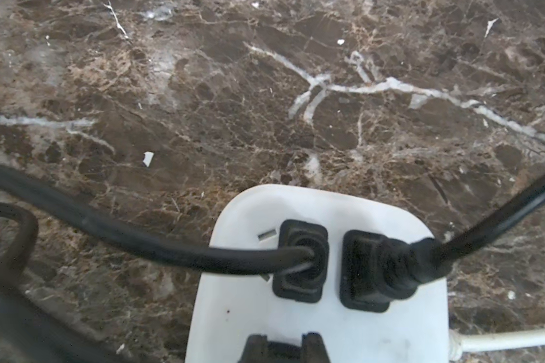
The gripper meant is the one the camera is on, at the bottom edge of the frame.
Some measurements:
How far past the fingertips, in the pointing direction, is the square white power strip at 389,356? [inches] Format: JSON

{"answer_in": 0.6}

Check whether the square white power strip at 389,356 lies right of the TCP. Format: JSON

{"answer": true}

